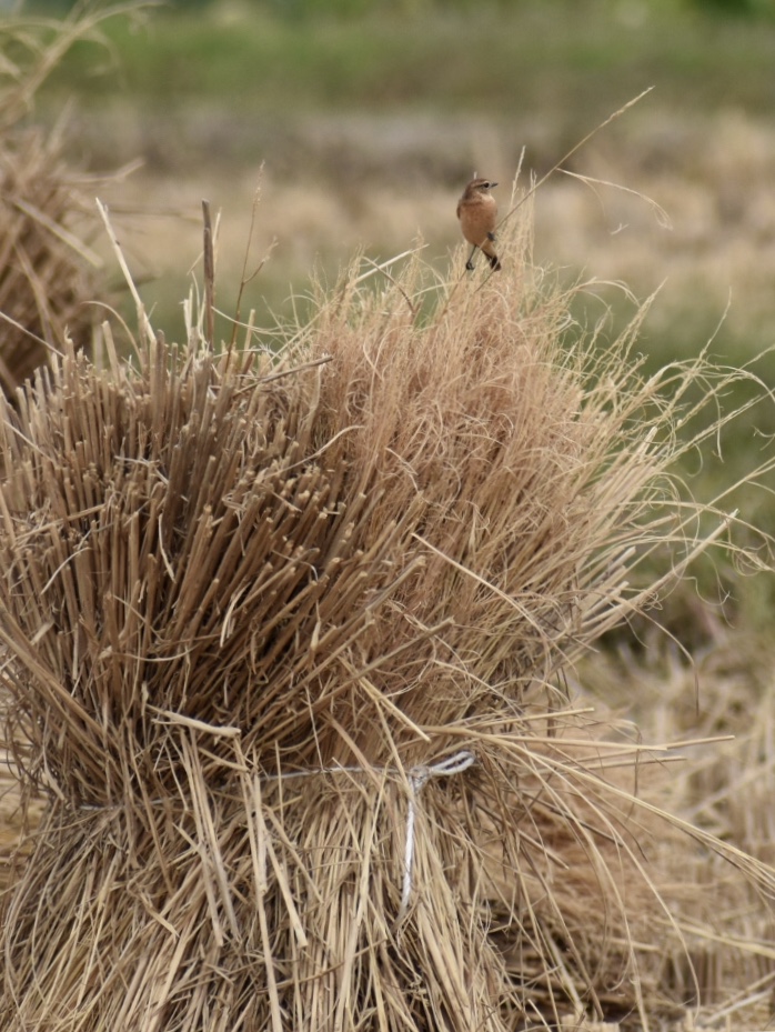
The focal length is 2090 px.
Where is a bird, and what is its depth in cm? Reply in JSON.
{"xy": [479, 220], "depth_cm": 263.6}
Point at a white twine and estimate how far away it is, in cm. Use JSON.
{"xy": [411, 815], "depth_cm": 257.6}
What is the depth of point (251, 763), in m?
2.560
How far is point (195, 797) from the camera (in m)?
2.506
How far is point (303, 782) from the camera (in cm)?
258.2
